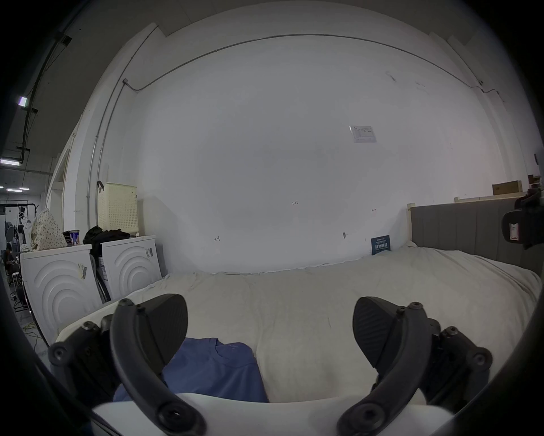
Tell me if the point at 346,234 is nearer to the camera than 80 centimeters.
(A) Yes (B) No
(B)

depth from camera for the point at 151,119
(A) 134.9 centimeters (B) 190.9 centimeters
(A)

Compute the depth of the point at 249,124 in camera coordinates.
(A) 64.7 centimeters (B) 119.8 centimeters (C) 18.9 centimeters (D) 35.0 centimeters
(B)

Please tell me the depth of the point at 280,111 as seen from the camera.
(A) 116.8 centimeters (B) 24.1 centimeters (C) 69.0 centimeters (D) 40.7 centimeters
(A)

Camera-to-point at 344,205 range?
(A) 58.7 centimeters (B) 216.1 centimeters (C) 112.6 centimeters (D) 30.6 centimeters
(C)

